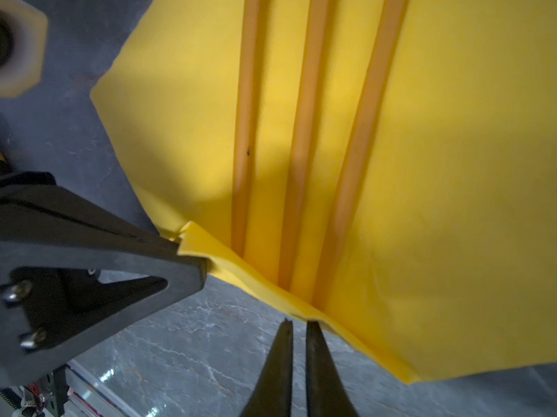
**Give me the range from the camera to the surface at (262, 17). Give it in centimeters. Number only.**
9.3

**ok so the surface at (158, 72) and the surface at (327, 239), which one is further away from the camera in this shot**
surface at (158, 72)

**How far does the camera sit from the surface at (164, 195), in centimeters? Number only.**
14.3

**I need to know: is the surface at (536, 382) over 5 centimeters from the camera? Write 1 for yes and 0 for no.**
1

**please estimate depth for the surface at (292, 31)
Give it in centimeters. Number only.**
8.9

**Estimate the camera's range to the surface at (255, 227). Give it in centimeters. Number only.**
11.6

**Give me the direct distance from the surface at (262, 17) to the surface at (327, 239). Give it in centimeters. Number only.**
8.9

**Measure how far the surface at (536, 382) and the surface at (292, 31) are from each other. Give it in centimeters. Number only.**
14.8

